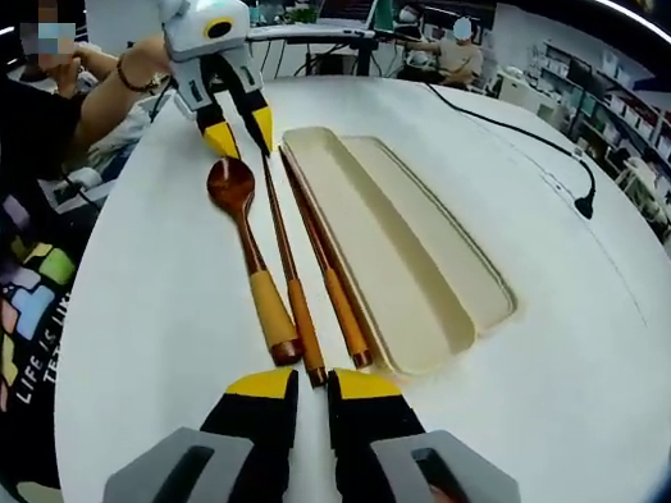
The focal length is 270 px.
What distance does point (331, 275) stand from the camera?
0.526ft

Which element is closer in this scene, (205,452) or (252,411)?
(205,452)

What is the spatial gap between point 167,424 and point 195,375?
0.03m

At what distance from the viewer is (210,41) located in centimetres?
17.0

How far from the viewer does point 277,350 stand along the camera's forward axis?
125 mm

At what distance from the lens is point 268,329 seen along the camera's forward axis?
0.434 ft

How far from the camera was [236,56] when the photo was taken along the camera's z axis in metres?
0.21

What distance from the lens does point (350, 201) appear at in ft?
0.70

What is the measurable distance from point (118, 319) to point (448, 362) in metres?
0.20

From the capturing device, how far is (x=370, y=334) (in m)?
0.14

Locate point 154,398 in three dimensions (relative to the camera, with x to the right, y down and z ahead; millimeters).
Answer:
(-93, 78, 102)

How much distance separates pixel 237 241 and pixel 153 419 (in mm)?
129

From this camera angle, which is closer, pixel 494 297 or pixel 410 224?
pixel 494 297

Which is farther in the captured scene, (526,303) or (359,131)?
(359,131)

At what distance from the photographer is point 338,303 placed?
149 mm

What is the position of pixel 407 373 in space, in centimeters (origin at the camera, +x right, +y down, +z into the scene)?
(3.8, 6.2, 12.6)

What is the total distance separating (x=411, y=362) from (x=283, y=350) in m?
0.07

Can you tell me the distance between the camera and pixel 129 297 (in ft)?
0.45

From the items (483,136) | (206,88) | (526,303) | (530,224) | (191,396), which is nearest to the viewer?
(191,396)

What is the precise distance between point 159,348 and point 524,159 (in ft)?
1.70

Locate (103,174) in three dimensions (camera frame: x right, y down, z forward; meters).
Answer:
(-0.598, -0.200, 0.488)

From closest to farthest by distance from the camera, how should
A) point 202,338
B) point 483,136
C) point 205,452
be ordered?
point 205,452, point 202,338, point 483,136

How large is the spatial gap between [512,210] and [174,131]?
434 mm
